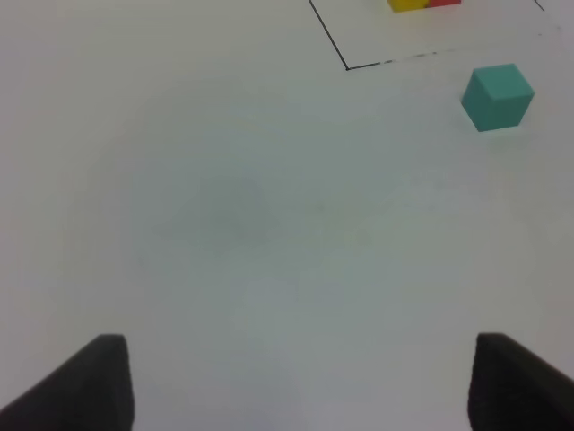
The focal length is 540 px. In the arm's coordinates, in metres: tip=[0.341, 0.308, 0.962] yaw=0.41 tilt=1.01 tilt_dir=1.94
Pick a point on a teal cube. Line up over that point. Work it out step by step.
Teal cube: at (497, 98)
Where the gripper would land: below the image
Gap right in the image ≈ 0.182 m
Gap up in the image ≈ 0.298 m
Image right, in the arm's axes = (cos(yaw), sin(yaw)) = (cos(0.41), sin(0.41)) = (0.917, 0.399)
Image up, in the arm's axes = (-sin(yaw), cos(yaw)) = (-0.399, 0.917)
Move = gap right * image right + gap up * image up = 0.182 * (0.917, 0.399) + 0.298 * (-0.399, 0.917) = (0.048, 0.346) m
Goal = tip + move = (0.341, 0.308) + (0.048, 0.346) = (0.389, 0.654) m
Distance to move = sqrt(0.048^2 + 0.346^2) = 0.349 m
Lined up to begin with (within 0.02 m)? 0.349 >= 0.02, so no
